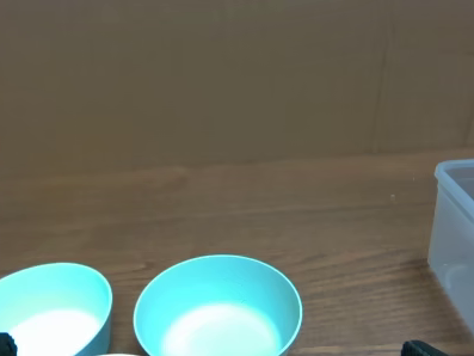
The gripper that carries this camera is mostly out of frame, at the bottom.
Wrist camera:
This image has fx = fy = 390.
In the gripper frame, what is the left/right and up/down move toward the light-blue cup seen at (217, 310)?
right 0.6 centimetres and down 14.6 centimetres
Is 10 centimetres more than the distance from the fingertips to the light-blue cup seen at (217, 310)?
no
